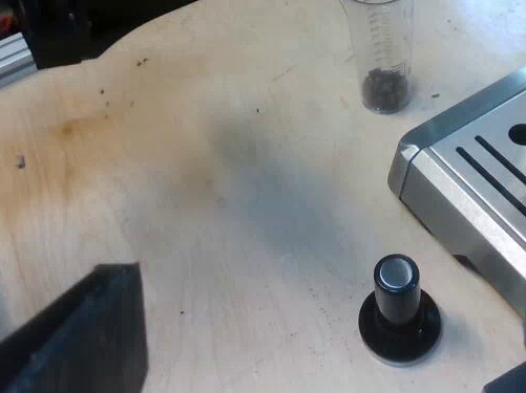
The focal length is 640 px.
Let's figure out how wide the black knob seen at (x=400, y=319) is. Roughly is fine.

around 47 millimetres

